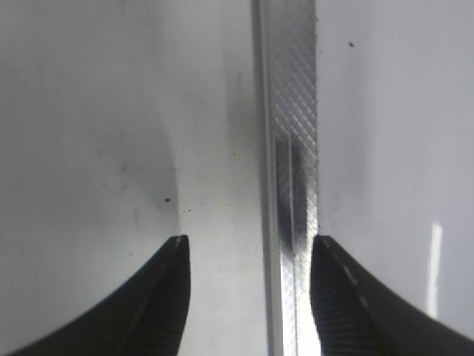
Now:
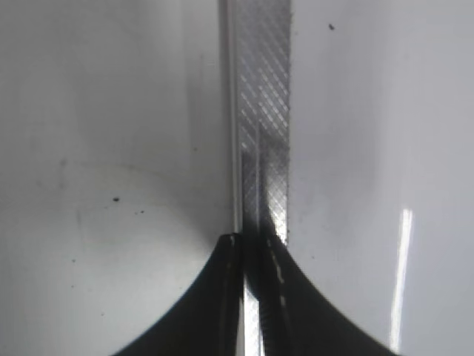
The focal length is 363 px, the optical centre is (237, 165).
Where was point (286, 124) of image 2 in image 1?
[315, 130]
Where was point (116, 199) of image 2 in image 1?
[167, 200]
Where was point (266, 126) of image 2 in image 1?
[296, 132]
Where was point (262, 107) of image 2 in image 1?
[293, 115]
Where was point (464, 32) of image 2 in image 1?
[471, 48]
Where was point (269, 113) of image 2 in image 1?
[299, 120]
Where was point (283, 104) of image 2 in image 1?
[311, 113]
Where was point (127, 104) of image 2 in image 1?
[177, 118]
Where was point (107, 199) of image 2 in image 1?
[160, 200]
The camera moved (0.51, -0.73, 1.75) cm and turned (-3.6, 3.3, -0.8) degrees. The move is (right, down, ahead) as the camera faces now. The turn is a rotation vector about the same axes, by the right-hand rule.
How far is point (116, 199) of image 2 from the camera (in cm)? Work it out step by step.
Same point in image 1: (167, 200)
Lens distortion: small
Without the rotation = (167, 200) rotated by (3.6, -3.3, 0.8) degrees = (145, 176)
Shift in x = 145 − 116 = 29 px
Pixels from centre = 145 − 237 = -92 px
Depth = (focal length × move right − pixels from centre × move ahead) / shift = (363 × 0.51 − (-92) × 1.75) / 29 = (185.13 − (-161)) / 29 = 346.13 / 29 = 11.9 cm
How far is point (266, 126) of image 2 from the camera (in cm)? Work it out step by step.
Same point in image 1: (296, 132)
Lens distortion: small
Without the rotation = (296, 132) rotated by (3.6, -3.3, 0.8) degrees = (276, 110)
Shift in y = 110 − 126 = -16 px
Pixels from centre = 110 − 165 = -55 px
Depth = (focal length × move down − pixels from centre × move ahead) / shift = (363 × (-0.73) − (-55) × 1.75) / (-16) = (-264.99 − (-96.25)) / (-16) = -168.74 / (-16) = 10.5 cm
